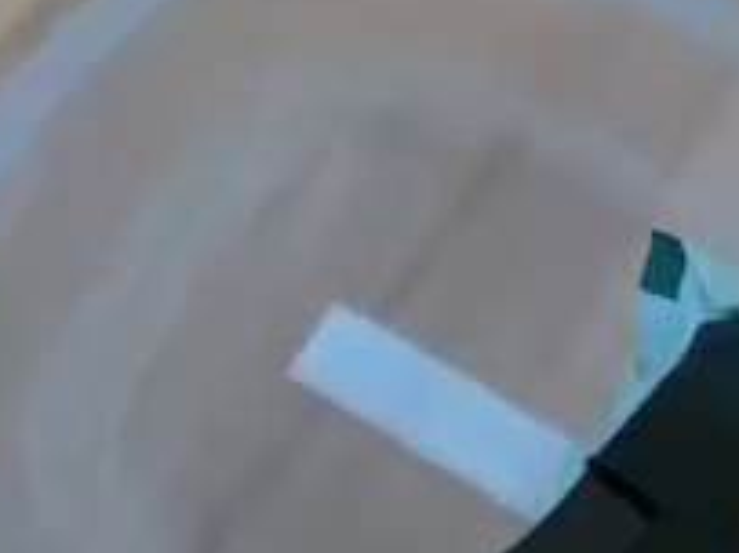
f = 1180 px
Operator: How far away from the viewer does the point at (63,321) sit?
[a] 3.1 inches
[b] 6.6 inches
[c] 1.4 inches
Robot: [b]
Operator: what is distance of the point at (172,329) to the camera
[a] 13.2 inches
[b] 6.6 inches
Robot: [b]
Operator: Say the depth of the point at (613,311).
[a] 6.6 inches
[b] 21.3 inches
[c] 11.8 inches
[d] 3.6 inches
Robot: [a]
Operator: From this vantage point, how far off is the point at (60,136)?
[a] 14.2 inches
[b] 6.9 inches
[c] 9.9 inches
Robot: [b]
Operator: So how far is the point at (60,383) from the point at (387,402)?
[a] 0.8 inches
[b] 1.6 inches
Robot: [b]
Operator: What's the z-distance of the point at (289,518) from the camera?
[a] 11.3 inches
[b] 1.9 inches
[c] 6.3 inches
[d] 3.5 inches
Robot: [c]
